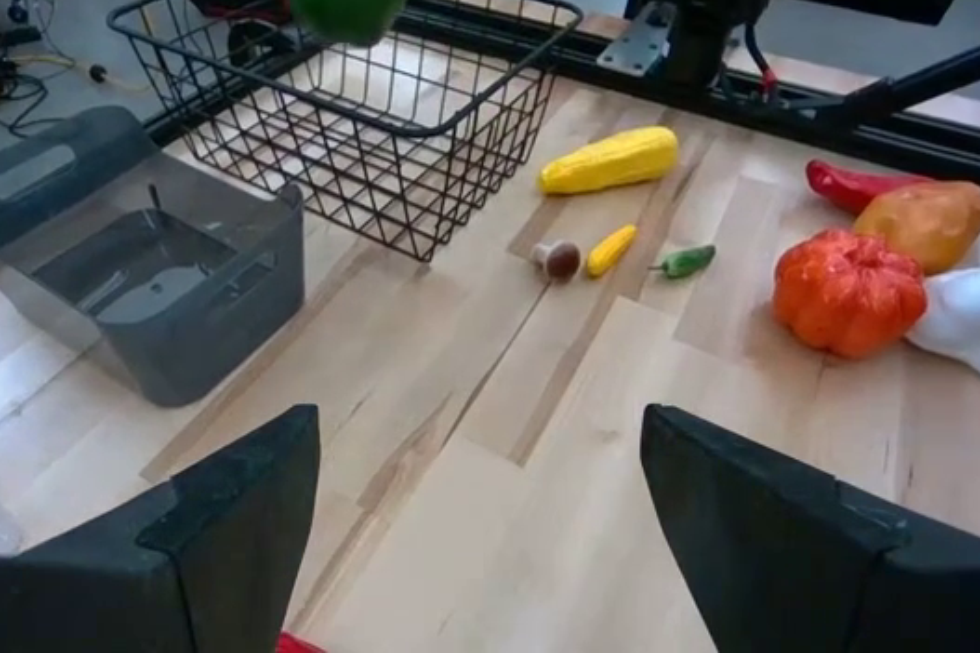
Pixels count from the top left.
Question: If the red-orange tomato @ <852, 300> were nudged away from the picture's centre line, which way would it travel, right or left?
Answer: Right

Question: With x increasing rightward, is the step dx from the red-orange tomato @ <852, 300> to the image centre positive?
Answer: No

Question: Which direction, left or right, is a sideways-moving arm going if it passes over the larger green fruit @ <346, 12> before the yellow squash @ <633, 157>?
Answer: Right

Question: Would a coin placed midway between the larger green fruit @ <346, 12> and the yellow squash be on the right of the yellow squash in the photo?
Answer: No

